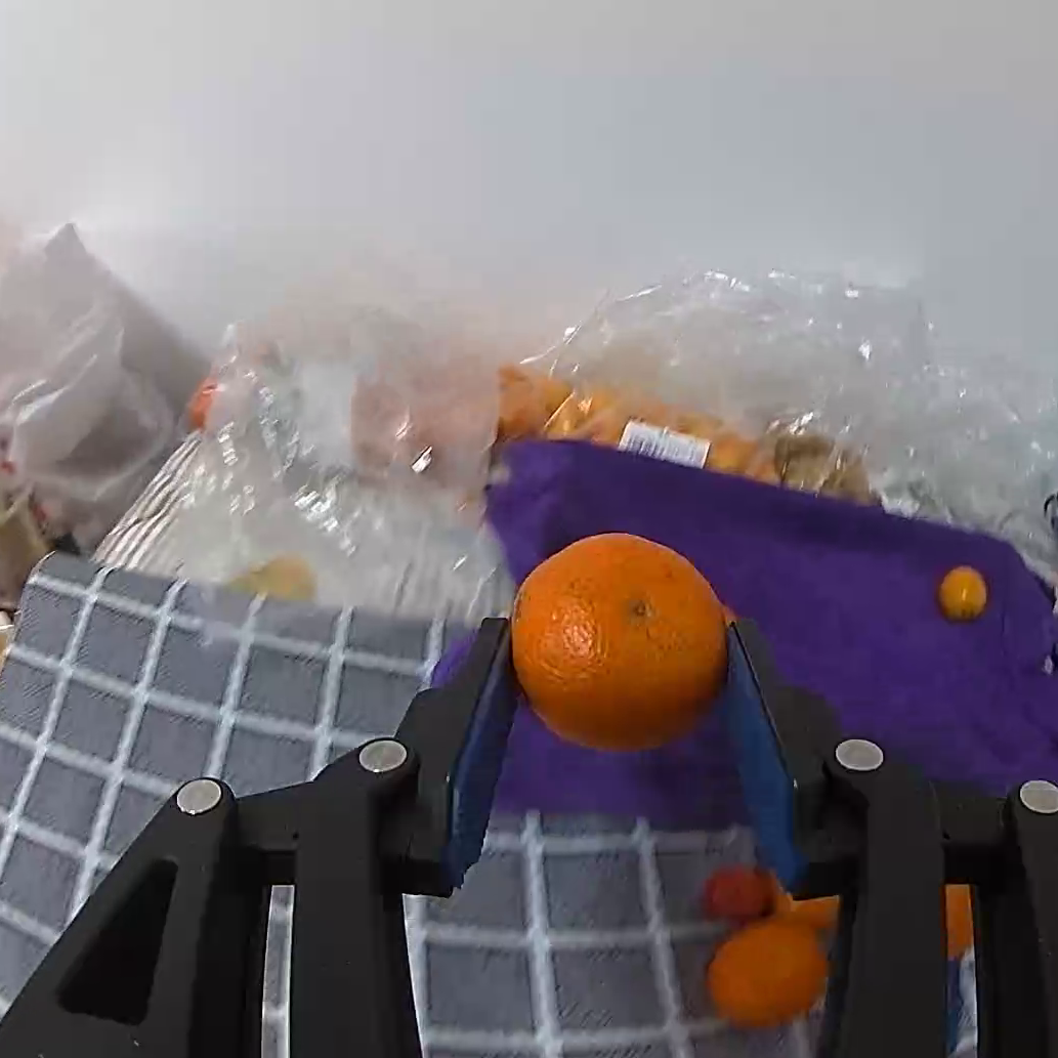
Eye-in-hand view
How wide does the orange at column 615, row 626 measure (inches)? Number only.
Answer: 1.5
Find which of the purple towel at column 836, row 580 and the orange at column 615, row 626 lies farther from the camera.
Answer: purple towel
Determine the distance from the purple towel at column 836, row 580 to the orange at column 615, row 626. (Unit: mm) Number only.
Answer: 301
